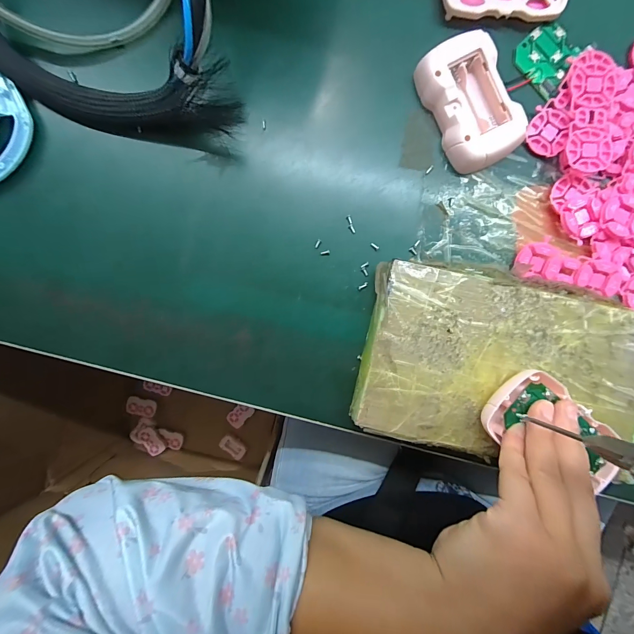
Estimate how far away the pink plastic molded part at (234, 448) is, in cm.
95.7
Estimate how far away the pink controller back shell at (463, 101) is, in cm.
22.2
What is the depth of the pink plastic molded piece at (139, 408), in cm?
95.8
